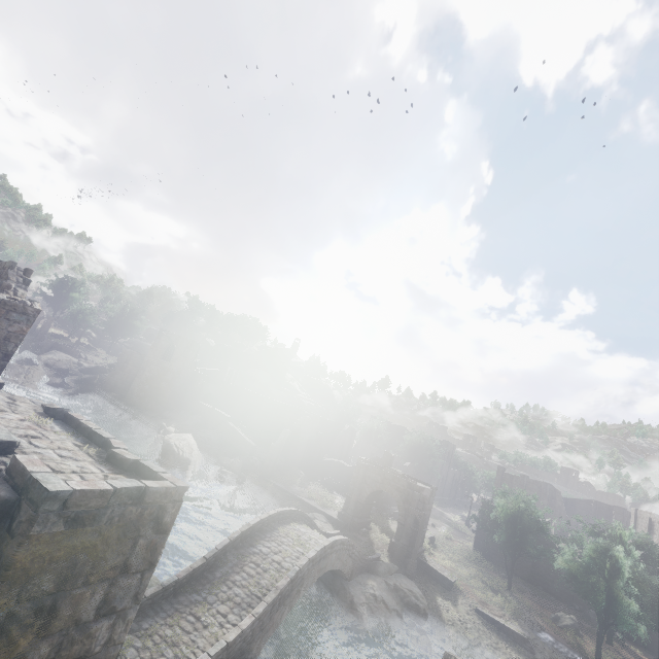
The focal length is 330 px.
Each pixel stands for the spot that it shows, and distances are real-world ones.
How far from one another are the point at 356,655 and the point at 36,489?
21.5 m

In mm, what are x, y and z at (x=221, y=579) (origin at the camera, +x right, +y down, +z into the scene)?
(-4962, 11515, 15195)

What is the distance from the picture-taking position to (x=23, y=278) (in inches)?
549

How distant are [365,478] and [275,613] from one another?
64.2 feet

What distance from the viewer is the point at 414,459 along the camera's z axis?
230 feet

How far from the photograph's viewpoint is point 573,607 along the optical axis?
34.2 meters

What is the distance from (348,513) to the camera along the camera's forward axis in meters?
31.9

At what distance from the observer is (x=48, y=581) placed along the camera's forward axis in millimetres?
4785

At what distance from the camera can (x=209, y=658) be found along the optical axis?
11289mm

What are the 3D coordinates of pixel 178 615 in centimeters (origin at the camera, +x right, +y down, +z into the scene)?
(-612, 1160, 1338)

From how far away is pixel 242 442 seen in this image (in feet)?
137

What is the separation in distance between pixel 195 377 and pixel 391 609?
133 feet

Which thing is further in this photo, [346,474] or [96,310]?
[96,310]

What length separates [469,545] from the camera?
41.2m

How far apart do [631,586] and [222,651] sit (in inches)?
1049

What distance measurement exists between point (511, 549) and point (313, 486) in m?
21.0

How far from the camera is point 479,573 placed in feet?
105

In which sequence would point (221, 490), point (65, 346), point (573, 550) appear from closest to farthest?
point (573, 550)
point (221, 490)
point (65, 346)

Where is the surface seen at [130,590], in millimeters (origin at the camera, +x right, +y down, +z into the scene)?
(-3595, 4710, 5945)

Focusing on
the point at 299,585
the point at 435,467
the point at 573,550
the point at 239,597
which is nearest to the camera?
the point at 239,597

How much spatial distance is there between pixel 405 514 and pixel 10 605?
30.7 metres

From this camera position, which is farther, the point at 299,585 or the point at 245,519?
the point at 245,519

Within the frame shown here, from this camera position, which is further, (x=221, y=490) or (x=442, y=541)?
(x=442, y=541)
